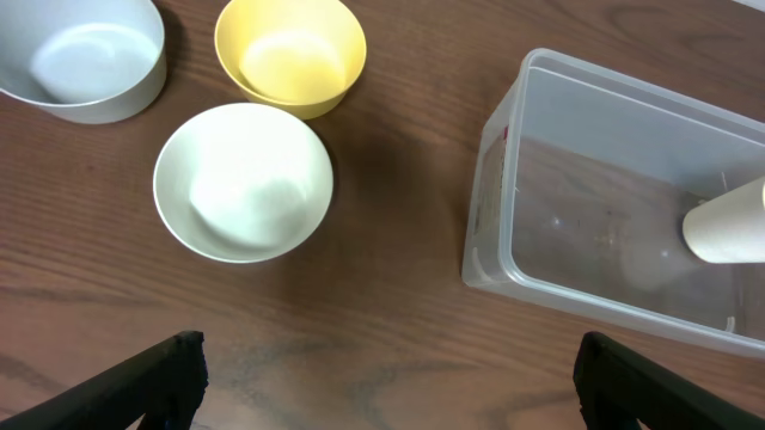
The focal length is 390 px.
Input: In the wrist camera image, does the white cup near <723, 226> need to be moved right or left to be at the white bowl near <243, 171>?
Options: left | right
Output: left
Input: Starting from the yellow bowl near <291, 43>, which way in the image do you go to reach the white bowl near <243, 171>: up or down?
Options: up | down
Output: down
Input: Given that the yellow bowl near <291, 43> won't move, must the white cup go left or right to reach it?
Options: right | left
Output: left
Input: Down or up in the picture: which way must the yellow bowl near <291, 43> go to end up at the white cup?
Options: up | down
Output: down
